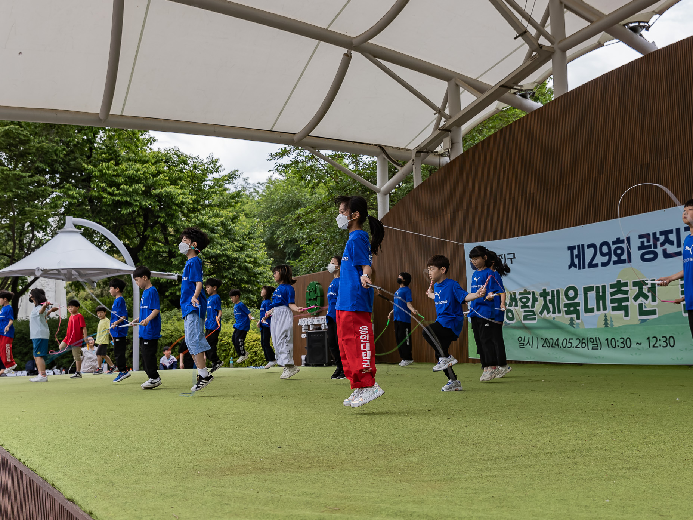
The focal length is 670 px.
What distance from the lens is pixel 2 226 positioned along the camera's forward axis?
79.7 ft

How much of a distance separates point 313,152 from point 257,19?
4.51 meters

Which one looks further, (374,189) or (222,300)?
(222,300)

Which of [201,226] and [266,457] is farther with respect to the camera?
[201,226]

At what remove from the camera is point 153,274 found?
17.9 metres

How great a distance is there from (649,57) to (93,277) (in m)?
12.2

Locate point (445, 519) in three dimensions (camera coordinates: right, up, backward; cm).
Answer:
(28, -72, -187)

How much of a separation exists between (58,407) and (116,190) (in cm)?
2266

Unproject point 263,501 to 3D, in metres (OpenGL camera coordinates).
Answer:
(-0.26, -0.76, -2.15)

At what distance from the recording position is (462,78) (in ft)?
45.1

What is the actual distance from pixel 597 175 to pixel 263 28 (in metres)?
6.52

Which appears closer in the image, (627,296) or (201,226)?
(627,296)

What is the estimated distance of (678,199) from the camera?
8.21 meters

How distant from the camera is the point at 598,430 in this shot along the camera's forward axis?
3617 millimetres

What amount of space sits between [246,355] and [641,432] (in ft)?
40.1

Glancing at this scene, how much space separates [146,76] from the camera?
41.9ft

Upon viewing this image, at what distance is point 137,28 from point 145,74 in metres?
1.15

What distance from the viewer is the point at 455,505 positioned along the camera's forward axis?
2.04m

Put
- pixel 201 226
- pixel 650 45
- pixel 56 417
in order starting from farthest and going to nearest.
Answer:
pixel 201 226
pixel 650 45
pixel 56 417

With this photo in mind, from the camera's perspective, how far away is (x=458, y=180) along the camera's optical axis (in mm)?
12593

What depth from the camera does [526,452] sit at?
3005mm

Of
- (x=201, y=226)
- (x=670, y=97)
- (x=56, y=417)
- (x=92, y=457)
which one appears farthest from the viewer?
(x=201, y=226)

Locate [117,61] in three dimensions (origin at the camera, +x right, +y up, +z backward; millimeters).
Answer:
(-4018, 3492, -11835)
